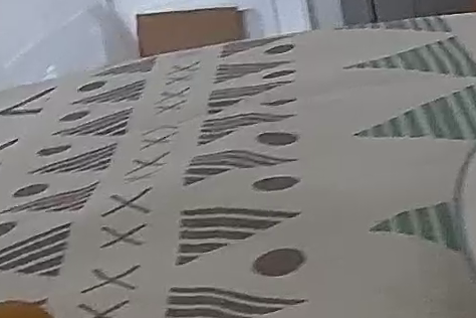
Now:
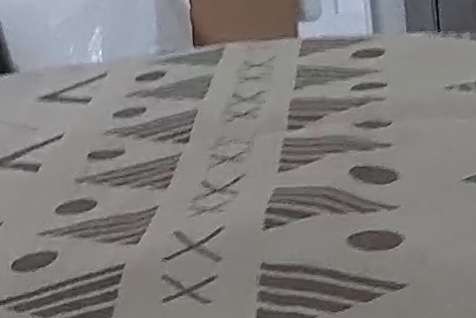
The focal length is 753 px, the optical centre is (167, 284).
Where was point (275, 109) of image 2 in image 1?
[198, 99]
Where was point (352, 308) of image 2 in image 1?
[257, 234]
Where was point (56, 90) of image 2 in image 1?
[11, 105]
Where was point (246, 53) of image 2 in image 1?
[175, 60]
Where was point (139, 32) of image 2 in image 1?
[90, 67]
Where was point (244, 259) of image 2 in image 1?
[168, 208]
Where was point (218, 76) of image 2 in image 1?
[150, 80]
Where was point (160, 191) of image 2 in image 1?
[100, 171]
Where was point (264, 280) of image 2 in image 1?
[185, 222]
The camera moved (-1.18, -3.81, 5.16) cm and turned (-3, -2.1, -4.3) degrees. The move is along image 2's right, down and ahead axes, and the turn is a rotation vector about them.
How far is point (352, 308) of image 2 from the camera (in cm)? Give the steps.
In image 1: (257, 234)
Lens distortion: small
With the camera's turn undone = (257, 234) rotated by (3, 2.1, 4.3) degrees = (291, 202)
Disparity in y = 202 - 308 = -106 px
Pixels from centre = 202 - 284 = -82 px
Depth = (focal length * move down - pixels from centre * move ahead) / disparity = (753 * (-3.81) - (-82) * 5.16) / (-106) = (-2868.93 - (-423.12)) / (-106) = -2445.81 / (-106) = 23.1 cm
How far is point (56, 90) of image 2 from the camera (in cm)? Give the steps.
In image 1: (11, 105)
Lens distortion: too large to triangulate
Estimated depth: about 45.5 cm
